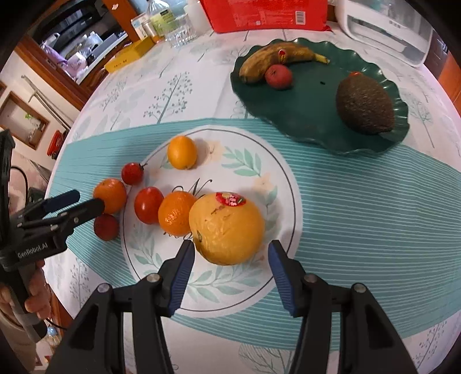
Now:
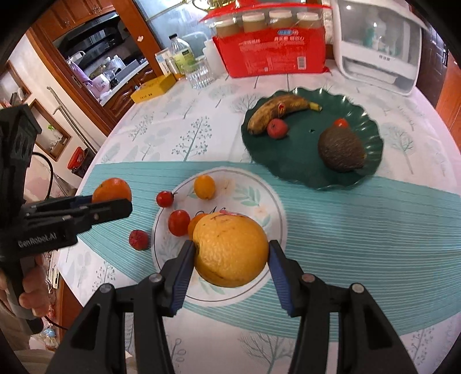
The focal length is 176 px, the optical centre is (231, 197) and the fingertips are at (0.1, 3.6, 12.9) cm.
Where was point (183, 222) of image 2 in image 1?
[154, 203]
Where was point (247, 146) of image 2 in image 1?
[240, 97]
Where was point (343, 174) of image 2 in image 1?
[369, 136]
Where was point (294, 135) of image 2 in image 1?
[300, 86]
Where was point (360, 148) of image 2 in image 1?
[391, 106]
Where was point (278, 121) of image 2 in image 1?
[280, 68]
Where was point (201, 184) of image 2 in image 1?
[178, 150]
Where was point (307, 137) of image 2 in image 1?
[318, 89]
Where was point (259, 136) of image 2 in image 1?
[255, 86]
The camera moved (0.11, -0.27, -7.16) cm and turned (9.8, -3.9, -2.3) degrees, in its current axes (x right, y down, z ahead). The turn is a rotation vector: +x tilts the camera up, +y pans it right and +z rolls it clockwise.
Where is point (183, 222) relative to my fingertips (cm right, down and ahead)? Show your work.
Same point in image 1: (154, 203)
Lens distortion: too large to triangulate
Depth by eye ≈ 23.0 cm
Right of the camera ≈ -6.4 cm
Down from the camera ≈ 3.4 cm
Offset = (right, down, depth) − fingertips = (-6.4, 3.4, 23.0) − (0.1, 3.6, 12.9) = (-6.5, -0.2, 10.1) cm
Would closing now pinch that exact spot? no
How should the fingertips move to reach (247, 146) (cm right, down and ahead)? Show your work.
Same point in image 1: (240, 97)
Lens distortion: too large to triangulate
Depth by eye ≈ 25.5 cm
Right of the camera ≈ 2.5 cm
Down from the camera ≈ -7.8 cm
Offset = (right, down, depth) − fingertips = (2.5, -7.8, 25.5) − (0.1, 3.6, 12.9) = (2.4, -11.4, 12.6) cm
Would closing now pinch that exact spot? no
